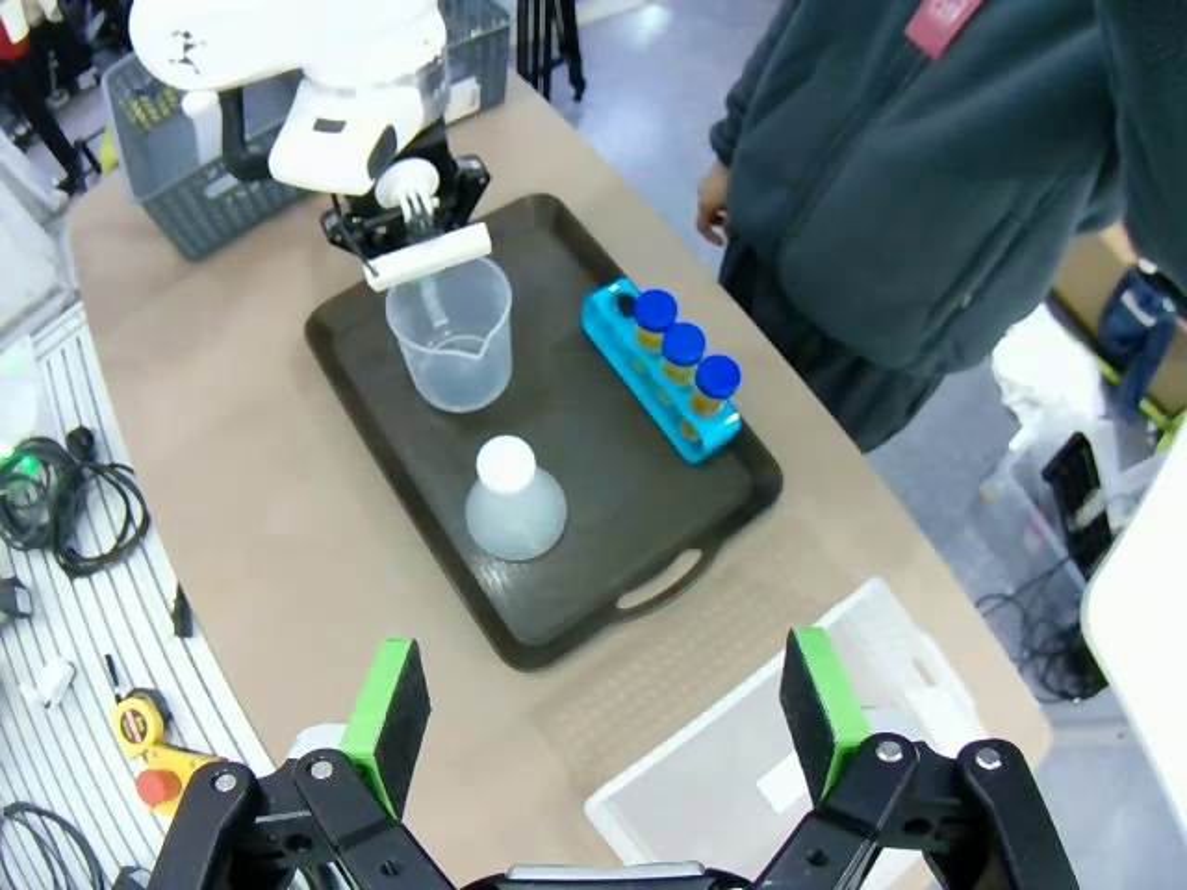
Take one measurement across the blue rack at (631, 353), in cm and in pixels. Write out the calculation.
True size ≈ 17.2 cm
Edges: (597, 292), (721, 447)
Size in pixels = √((721 − 597)² + (447 − 292)²) = 198 px
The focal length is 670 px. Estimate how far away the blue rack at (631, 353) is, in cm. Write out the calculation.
Distance from the camera = focal length × true size / size in pixels = 670 × 17.2 / 198 = 58.2 cm
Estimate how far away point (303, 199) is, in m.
0.668
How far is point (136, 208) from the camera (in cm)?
66.0
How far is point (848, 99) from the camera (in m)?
0.502
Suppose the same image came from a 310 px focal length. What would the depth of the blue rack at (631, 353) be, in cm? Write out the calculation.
Distance from the camera = focal length × true size / size in pixels = 310 × 17.2 / 198 = 26.9 cm
